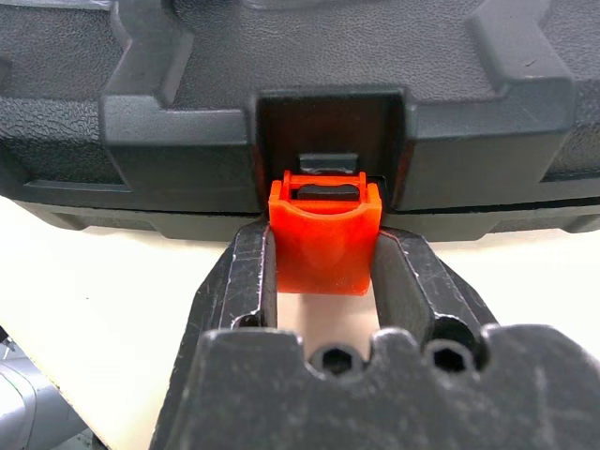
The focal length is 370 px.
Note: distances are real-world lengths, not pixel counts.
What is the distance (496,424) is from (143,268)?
0.365ft

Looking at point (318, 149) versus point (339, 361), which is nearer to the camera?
point (339, 361)

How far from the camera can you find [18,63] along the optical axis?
103 millimetres

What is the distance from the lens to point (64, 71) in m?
0.100

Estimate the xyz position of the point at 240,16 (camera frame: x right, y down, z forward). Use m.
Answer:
(-0.016, -0.060, 0.108)

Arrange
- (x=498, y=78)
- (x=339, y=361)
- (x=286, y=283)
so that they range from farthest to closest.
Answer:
(x=286, y=283) > (x=498, y=78) > (x=339, y=361)

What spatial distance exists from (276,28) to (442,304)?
84 millimetres

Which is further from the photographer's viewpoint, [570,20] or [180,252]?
[180,252]

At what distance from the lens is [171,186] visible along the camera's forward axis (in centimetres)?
9.9

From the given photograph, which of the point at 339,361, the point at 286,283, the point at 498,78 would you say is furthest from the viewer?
the point at 286,283

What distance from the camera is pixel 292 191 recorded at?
0.323 feet

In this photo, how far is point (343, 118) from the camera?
8.9cm

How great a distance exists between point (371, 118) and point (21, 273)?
0.418 feet

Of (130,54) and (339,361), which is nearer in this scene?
(339,361)

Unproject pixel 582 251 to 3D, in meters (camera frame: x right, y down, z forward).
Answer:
(0.094, 0.010, 0.120)

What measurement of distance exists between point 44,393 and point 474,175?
1.278 ft

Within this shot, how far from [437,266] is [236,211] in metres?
0.057

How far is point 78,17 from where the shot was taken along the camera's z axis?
0.113 m

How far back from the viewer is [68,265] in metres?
0.128

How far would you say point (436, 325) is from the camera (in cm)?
6.3

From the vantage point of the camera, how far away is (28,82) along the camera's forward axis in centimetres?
9.8

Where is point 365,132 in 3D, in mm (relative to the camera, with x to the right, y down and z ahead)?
(17, -22, 92)

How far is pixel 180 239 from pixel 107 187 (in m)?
0.033
